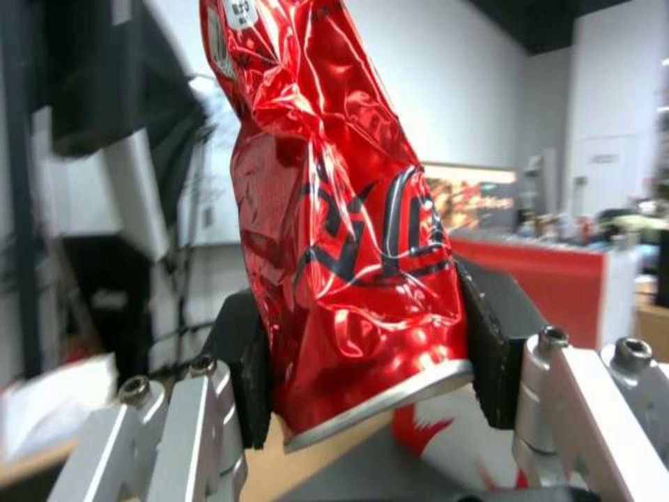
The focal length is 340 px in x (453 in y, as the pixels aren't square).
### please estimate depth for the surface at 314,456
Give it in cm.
Looking through the camera, the surface at 314,456 is about 41.6cm away.

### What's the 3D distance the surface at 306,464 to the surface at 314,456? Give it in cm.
Measured point to point, the surface at 306,464 and the surface at 314,456 are 1.7cm apart.

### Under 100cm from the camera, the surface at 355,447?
Yes

